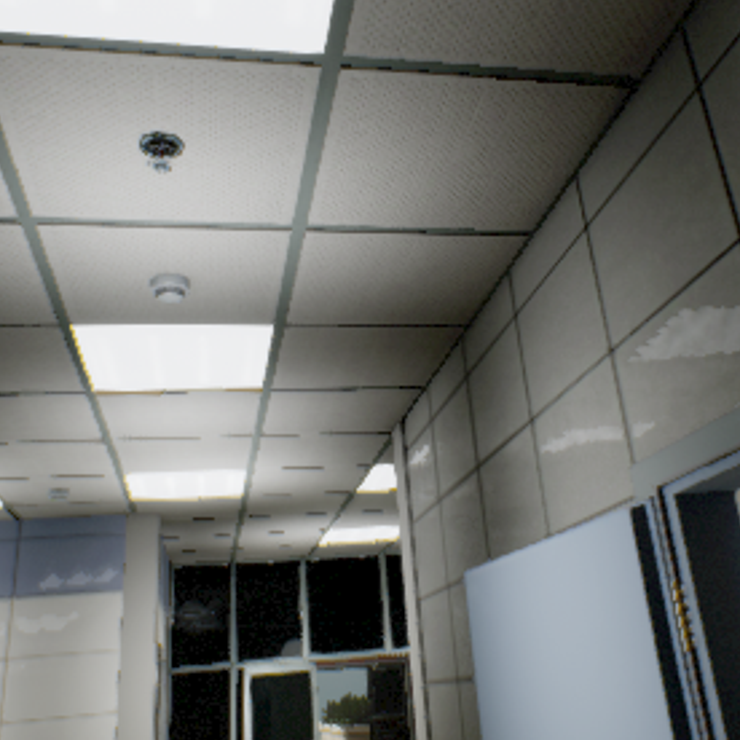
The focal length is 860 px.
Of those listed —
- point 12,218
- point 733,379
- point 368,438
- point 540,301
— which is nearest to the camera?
point 733,379

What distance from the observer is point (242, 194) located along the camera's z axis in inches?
122

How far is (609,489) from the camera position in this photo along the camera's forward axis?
2.97 metres

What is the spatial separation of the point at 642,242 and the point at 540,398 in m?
1.04

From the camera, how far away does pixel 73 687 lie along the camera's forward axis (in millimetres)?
7829

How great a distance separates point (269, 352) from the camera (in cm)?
468

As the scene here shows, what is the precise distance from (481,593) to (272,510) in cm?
524

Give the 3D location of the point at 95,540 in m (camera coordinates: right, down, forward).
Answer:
(-2.52, 1.52, 8.25)

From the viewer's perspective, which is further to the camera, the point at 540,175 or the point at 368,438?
the point at 368,438

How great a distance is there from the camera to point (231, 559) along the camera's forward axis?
11648 mm

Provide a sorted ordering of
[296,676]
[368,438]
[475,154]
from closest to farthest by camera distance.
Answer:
1. [475,154]
2. [368,438]
3. [296,676]

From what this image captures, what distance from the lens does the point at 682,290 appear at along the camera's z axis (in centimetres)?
246

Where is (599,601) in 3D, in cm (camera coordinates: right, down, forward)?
(74, 72, 280)

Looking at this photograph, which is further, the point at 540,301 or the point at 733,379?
the point at 540,301

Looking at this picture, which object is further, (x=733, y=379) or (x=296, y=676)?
(x=296, y=676)

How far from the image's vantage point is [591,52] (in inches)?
97.1

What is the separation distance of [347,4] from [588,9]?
2.22ft

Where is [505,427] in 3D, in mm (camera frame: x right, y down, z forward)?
(637, 247, 4007)

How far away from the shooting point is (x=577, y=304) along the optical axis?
3.18m

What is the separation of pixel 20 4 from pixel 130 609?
22.2 ft

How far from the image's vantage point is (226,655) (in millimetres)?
11289

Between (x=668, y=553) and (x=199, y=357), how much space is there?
2.82 meters

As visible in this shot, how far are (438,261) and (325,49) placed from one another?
1.46 meters
